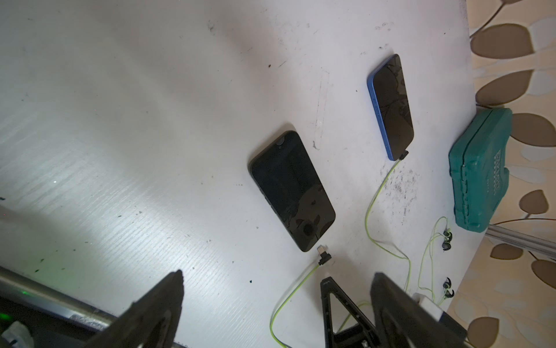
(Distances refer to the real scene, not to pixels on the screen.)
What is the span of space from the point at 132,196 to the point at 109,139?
0.05 metres

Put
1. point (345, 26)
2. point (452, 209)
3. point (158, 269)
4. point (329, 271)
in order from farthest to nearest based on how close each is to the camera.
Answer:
point (452, 209), point (329, 271), point (345, 26), point (158, 269)

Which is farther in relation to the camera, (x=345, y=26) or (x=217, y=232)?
(x=345, y=26)

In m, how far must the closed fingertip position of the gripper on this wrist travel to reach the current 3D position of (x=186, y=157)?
0.13

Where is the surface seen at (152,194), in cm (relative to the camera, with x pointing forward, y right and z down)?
(17.0, -10.9, 1.8)

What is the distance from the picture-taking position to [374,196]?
1.089 feet

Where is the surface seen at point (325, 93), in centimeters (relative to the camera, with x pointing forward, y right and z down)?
(24.6, 6.2, -9.4)

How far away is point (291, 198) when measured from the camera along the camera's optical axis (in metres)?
0.24

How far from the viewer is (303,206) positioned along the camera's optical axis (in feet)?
0.81

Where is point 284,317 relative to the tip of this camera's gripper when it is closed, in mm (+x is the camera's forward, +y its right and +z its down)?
(176, 10, 139)

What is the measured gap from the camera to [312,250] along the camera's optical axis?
10.92 inches

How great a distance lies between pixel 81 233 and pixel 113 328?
0.435ft

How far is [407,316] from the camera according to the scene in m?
0.07

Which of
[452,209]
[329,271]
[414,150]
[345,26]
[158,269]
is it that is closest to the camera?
[158,269]

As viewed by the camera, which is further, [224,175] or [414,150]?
[414,150]

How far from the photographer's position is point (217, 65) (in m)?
0.18

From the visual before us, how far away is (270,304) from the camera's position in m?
0.26

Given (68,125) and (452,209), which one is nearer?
(68,125)

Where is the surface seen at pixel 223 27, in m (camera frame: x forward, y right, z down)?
(0.177, -0.049, -0.124)

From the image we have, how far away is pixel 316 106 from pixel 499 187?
0.60 m

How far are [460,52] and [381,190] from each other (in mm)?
337

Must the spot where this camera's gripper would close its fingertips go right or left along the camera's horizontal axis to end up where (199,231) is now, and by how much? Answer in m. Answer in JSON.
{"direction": "left", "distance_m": 0.078}

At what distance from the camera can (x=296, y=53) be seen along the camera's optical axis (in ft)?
0.71

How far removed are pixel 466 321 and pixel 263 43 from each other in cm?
95.6

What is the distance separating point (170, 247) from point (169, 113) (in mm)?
116

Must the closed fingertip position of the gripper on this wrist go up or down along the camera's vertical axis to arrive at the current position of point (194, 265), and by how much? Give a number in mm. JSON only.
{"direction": "down", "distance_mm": 38}

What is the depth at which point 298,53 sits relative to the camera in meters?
0.22
